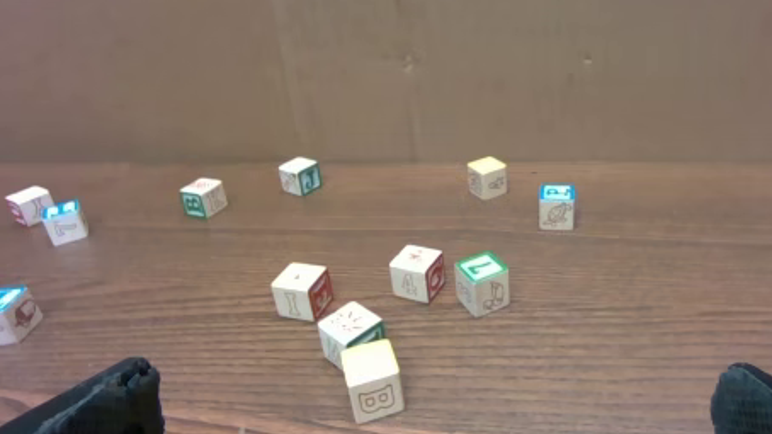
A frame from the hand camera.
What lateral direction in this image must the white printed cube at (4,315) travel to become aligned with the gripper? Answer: Right
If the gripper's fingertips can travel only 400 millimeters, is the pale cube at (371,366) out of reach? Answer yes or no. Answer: No
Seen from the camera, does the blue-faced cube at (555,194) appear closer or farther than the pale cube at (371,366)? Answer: Farther
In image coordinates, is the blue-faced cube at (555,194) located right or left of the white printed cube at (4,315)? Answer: Right
